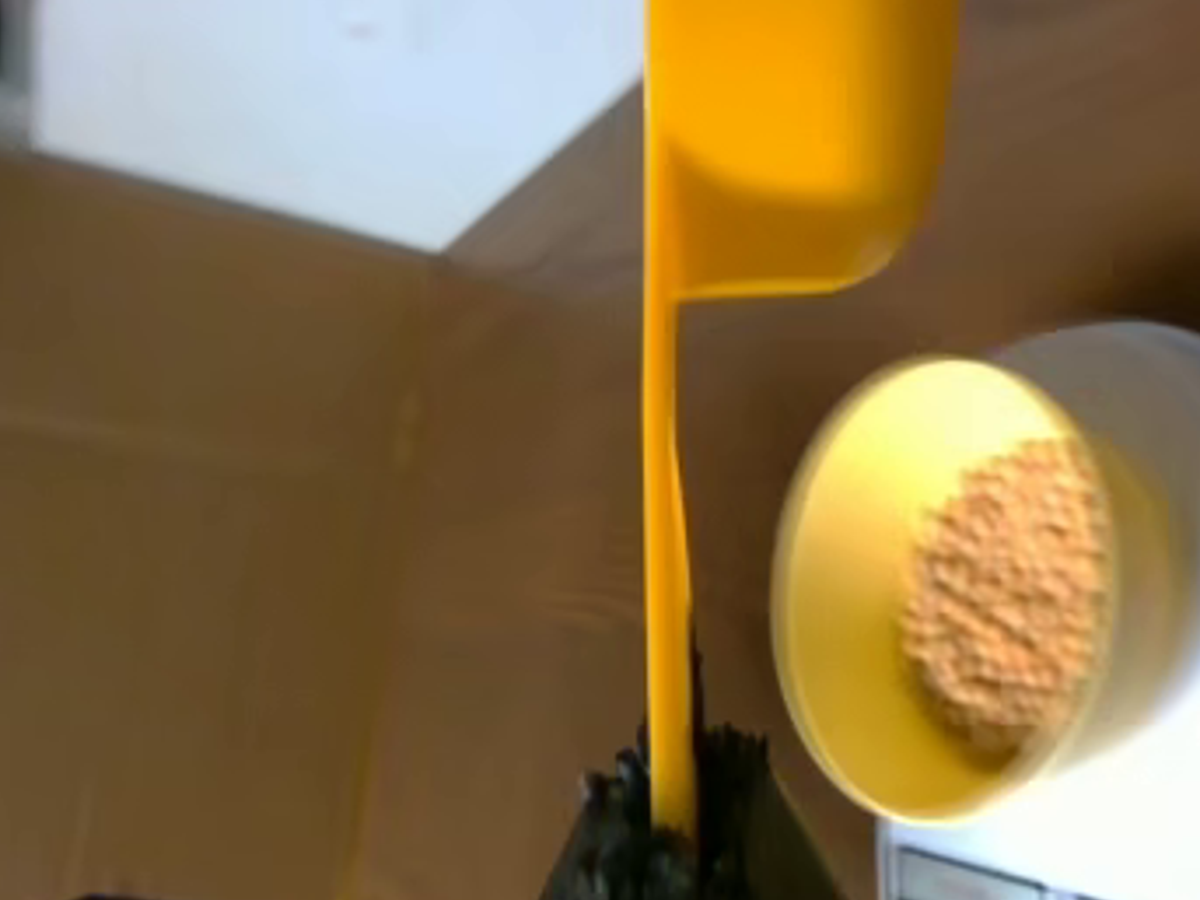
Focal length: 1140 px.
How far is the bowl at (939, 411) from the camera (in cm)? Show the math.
Actual size ≈ 11.8 cm
Edges: (874, 812), (1027, 383)
Size in pixels = √((1027 - 874)² + (812 - 383)²) = 455 px
Distance = focal length × actual size / size in pixels = 1140 × 11.8 / 455 = 29.6 cm
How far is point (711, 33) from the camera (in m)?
0.114
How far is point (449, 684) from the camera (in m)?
0.847
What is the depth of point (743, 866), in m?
0.073
